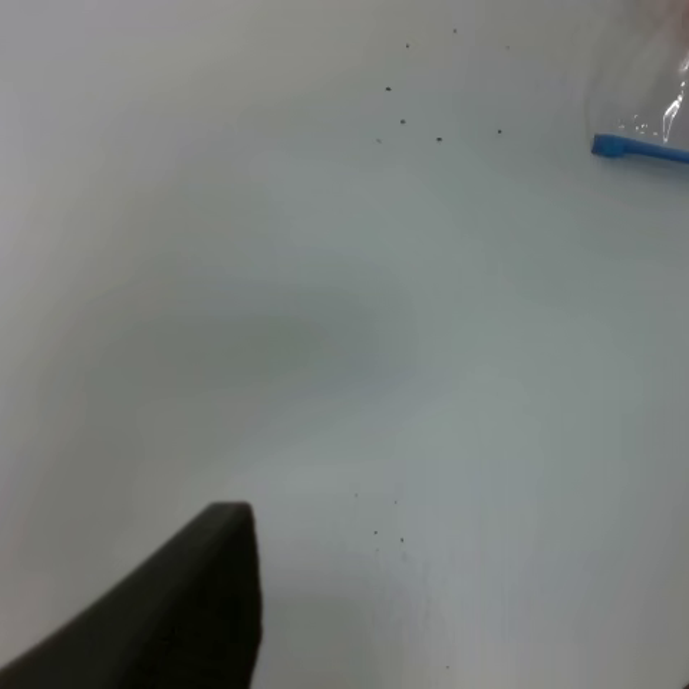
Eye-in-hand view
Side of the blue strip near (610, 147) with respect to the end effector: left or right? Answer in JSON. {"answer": "right"}
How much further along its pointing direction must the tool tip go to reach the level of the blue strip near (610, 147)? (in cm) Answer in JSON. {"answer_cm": 36.1}
